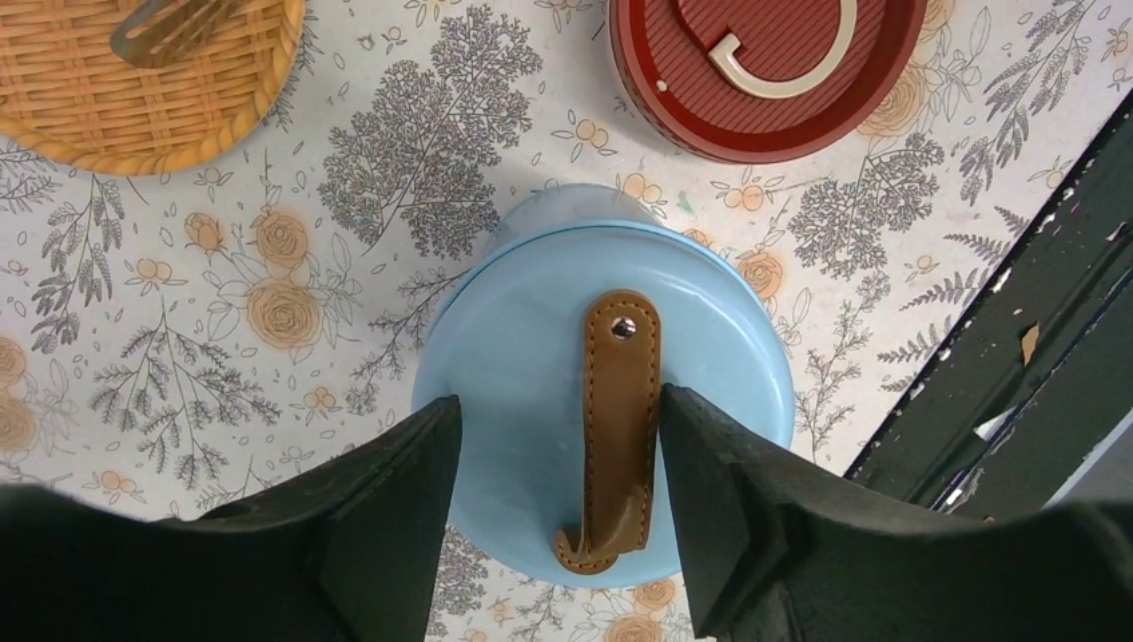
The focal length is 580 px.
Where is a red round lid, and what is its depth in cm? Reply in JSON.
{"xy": [756, 76], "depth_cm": 21.8}
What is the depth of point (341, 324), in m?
0.310
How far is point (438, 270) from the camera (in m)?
0.302
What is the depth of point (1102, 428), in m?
0.337
